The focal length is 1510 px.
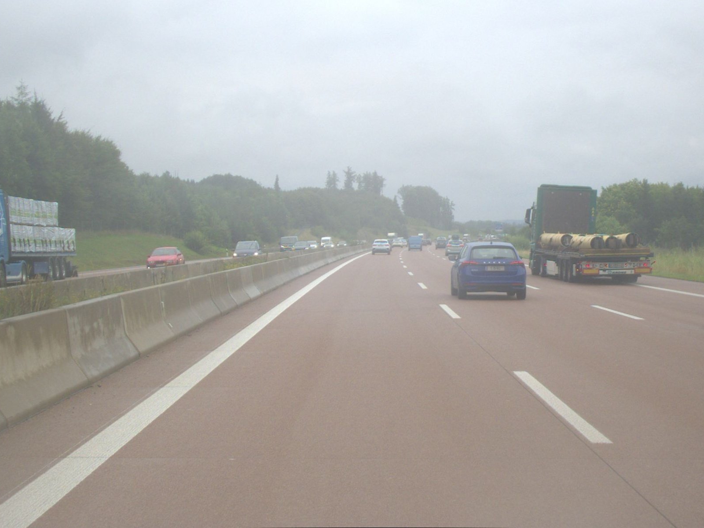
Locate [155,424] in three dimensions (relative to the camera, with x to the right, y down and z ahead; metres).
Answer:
(-1.62, 1.31, 12.44)

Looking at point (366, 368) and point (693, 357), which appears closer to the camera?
point (366, 368)

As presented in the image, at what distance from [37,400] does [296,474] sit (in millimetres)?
3748

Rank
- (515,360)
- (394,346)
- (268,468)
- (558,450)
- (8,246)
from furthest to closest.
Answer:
(8,246) → (394,346) → (515,360) → (558,450) → (268,468)

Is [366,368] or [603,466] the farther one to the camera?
[366,368]

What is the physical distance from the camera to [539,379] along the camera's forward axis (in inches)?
652

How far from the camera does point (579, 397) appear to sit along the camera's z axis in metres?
14.8

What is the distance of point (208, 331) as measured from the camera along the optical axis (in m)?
24.6

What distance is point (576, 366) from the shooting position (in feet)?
59.9

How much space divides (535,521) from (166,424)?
16.6 feet

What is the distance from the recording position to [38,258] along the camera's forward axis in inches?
2600

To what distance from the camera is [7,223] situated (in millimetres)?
61446

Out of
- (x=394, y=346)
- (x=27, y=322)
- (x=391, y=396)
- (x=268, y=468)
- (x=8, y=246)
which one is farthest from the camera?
(x=8, y=246)

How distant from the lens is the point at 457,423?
12.6 m

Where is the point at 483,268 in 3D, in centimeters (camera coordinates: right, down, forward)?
(318, 10, 3637)

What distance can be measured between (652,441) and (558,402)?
107 inches

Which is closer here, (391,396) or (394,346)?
(391,396)

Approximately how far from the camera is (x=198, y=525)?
8.15 meters

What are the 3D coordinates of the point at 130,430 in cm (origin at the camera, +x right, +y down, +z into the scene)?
(-177, 132, 1206)

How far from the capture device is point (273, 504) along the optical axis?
8.72 meters

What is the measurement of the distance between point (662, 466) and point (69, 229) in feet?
208

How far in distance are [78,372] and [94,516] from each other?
652cm

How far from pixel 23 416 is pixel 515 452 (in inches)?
157
